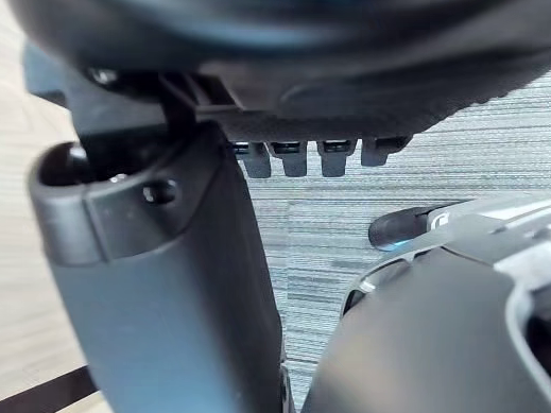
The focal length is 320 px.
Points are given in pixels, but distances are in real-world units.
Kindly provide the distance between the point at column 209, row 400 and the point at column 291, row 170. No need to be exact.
About 8 centimetres

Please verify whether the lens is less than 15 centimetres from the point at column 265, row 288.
Yes

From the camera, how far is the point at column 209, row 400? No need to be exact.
About 6 centimetres

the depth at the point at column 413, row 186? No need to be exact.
About 56 centimetres

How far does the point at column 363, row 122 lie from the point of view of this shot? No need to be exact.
About 7 centimetres

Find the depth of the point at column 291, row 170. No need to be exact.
About 13 centimetres

